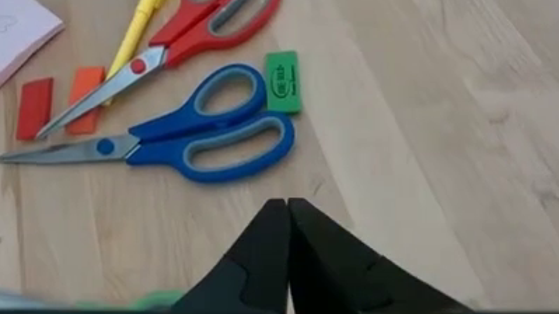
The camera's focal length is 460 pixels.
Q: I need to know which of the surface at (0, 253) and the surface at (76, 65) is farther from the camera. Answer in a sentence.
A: Ranking the surface at (0, 253) and the surface at (76, 65) by depth, the farther comes out as the surface at (76, 65).
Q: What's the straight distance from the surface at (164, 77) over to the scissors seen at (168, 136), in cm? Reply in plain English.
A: Straight-line distance, the surface at (164, 77) to the scissors seen at (168, 136): 5.0 centimetres.
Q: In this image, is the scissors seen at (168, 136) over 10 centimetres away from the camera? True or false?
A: true
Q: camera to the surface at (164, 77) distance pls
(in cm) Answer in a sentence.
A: The surface at (164, 77) has a depth from the camera of 30.0 centimetres.
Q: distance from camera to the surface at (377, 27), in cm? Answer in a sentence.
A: The camera sees the surface at (377, 27) at a depth of 30.0 centimetres.
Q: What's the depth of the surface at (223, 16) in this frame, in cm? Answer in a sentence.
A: From the lens, the surface at (223, 16) is about 30.9 centimetres away.
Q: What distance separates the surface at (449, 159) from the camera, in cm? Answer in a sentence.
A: The surface at (449, 159) lies at roughly 25.9 centimetres from the camera.
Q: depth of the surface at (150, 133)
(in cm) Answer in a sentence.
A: From the viewpoint of this photo, the surface at (150, 133) is 27.4 centimetres away.
